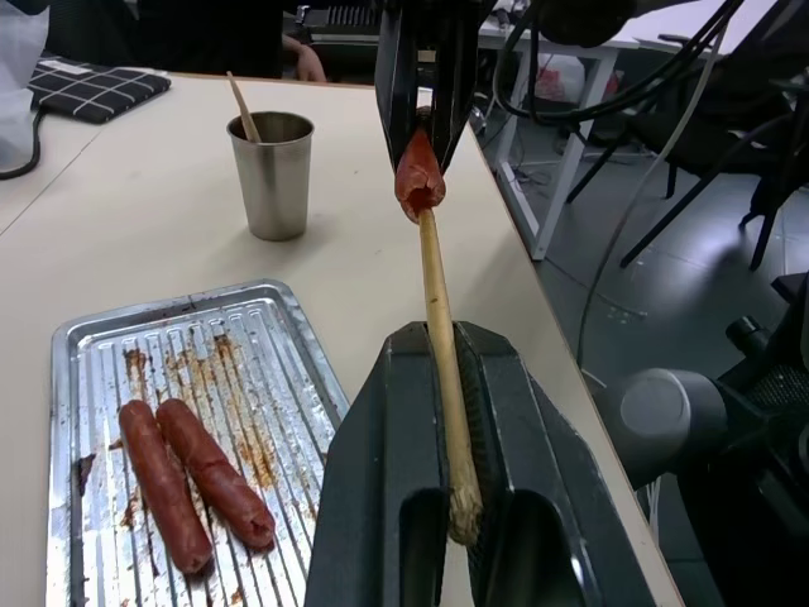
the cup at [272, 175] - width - 5 centimeters
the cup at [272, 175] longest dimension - 10 centimeters
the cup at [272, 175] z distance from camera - 37 centimeters
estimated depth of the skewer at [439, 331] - 9 centimeters
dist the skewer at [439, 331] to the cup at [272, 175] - 31 centimeters
